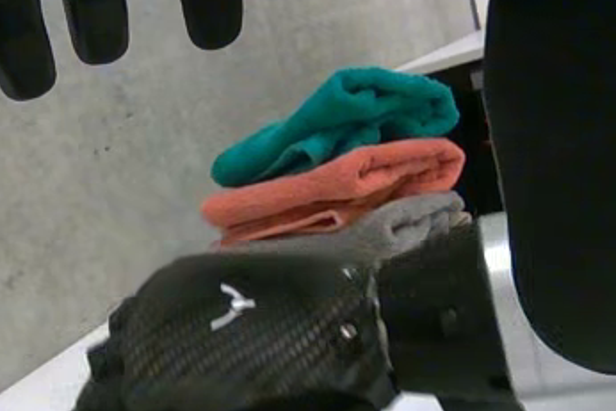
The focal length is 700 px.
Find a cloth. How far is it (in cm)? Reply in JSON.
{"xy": [324, 198], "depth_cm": 60.5}
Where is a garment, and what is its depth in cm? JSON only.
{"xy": [405, 223], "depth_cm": 60.1}
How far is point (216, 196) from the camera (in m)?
0.71
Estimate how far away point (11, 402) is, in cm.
73.6
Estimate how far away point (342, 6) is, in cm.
163.1
